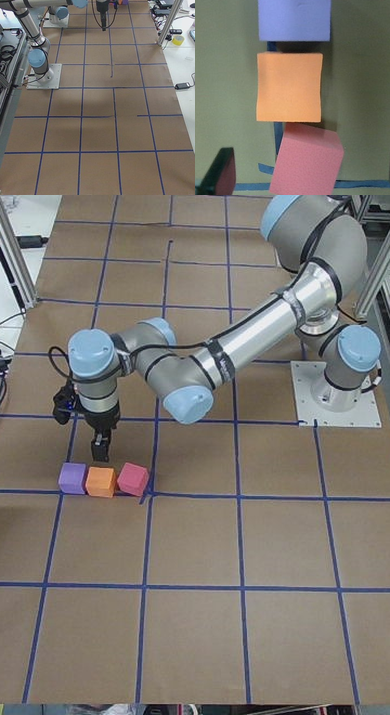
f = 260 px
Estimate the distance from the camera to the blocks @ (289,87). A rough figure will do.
Roughly 23 centimeters.
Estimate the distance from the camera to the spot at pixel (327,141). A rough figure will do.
Roughly 26 centimeters.
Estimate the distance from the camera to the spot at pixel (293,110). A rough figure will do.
Roughly 23 centimeters.
